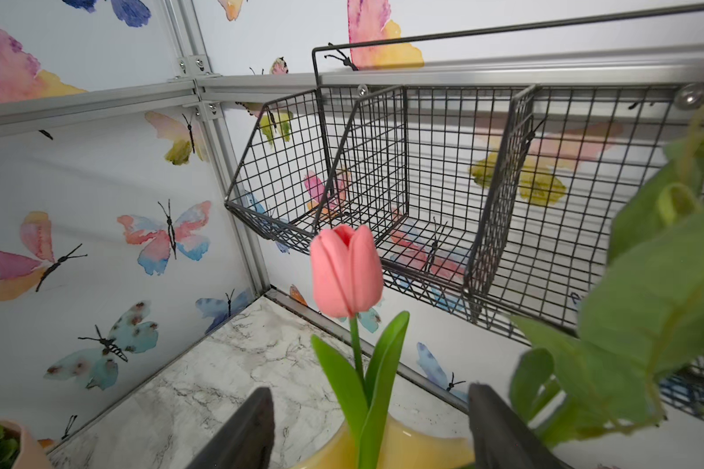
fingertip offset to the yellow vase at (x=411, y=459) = Right: 1.0 inches / down: 3.9 inches / forward: 1.5 inches
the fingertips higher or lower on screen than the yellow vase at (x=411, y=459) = Higher
